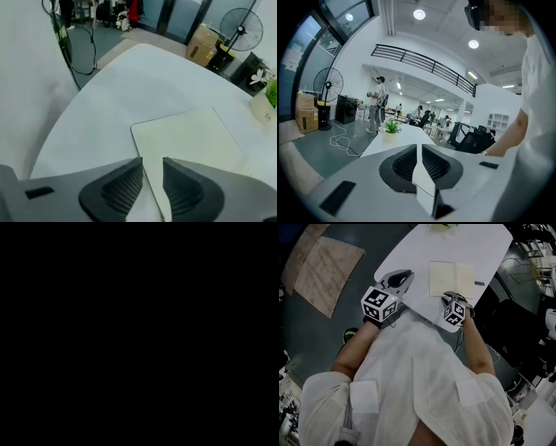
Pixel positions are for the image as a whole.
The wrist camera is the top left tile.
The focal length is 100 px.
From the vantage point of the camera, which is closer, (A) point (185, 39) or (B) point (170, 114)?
(B) point (170, 114)

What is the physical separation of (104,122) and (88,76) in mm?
1442

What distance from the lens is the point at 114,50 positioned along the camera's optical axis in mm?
1644

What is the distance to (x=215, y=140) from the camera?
182mm

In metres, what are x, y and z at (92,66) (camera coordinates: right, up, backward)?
(-0.706, 0.662, -1.446)

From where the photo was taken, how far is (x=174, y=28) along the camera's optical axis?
2.155 meters

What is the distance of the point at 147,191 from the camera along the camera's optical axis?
0.130 meters

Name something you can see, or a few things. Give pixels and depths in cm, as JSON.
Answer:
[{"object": "notebook", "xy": [185, 134], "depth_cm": 18.2}]

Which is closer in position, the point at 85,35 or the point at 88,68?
the point at 88,68

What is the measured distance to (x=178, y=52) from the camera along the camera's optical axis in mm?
2012

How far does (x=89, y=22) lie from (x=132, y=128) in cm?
340.1

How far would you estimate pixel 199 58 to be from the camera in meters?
1.769

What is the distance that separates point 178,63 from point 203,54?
2039 mm

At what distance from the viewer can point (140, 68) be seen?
0.872 ft

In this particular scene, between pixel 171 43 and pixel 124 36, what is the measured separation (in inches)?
45.20

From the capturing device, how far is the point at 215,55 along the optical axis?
5.953ft

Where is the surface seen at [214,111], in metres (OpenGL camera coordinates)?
(0.196, -0.004, -0.224)

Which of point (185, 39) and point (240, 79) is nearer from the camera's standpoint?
point (240, 79)
